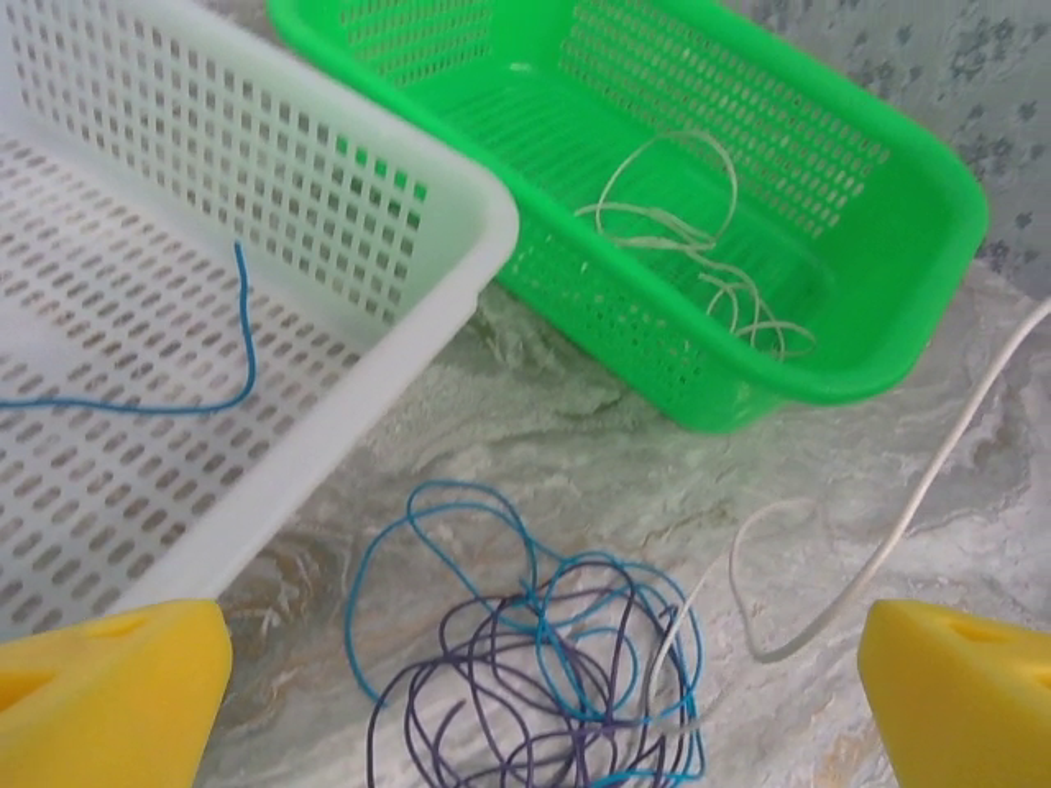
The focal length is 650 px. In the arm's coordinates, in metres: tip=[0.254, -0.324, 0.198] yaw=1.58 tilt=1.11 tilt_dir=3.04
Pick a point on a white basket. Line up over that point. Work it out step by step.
White basket: at (166, 138)
Going straight down, the gripper lands at: (431, 779)
Offset right in the image ≈ -0.166 m
Offset up in the image ≈ 0.266 m
Image right, in the arm's axes = (cos(yaw), sin(yaw)) = (cos(1.58), sin(1.58)) = (-0.009, 1.000)
Image up, in the arm's axes = (-sin(yaw), cos(yaw)) = (-1.000, -0.009)
Move = offset right × image right + offset up × image up = -0.166 × (-0.009, 1.000) + 0.266 × (-1.000, -0.009) = (-0.265, -0.168) m
Goal = tip + move = (0.254, -0.324) + (-0.265, -0.168) = (-0.011, -0.492) m
Length of the move = √((-0.265)² + (-0.168)²) = 0.314 m
Lined up already (within 0.02 m)? 0.314 ≥ 0.02, so no
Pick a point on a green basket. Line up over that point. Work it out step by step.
Green basket: at (859, 225)
Going straight down, the gripper lands at: (431, 779)
Offset right in the image ≈ 0.243 m
Offset up in the image ≈ 0.318 m
Image right, in the arm's axes = (cos(yaw), sin(yaw)) = (cos(1.58), sin(1.58)) = (-0.009, 1.000)
Image up, in the arm's axes = (-sin(yaw), cos(yaw)) = (-1.000, -0.009)
Move = offset right × image right + offset up × image up = 0.243 × (-0.009, 1.000) + 0.318 × (-1.000, -0.009) = (-0.320, 0.240) m
Goal = tip + move = (0.254, -0.324) + (-0.320, 0.240) = (-0.066, -0.084) m
Length of the move = √((-0.320)² + 0.240²) = 0.400 m
Lined up already (within 0.02 m)? 0.400 ≥ 0.02, so no
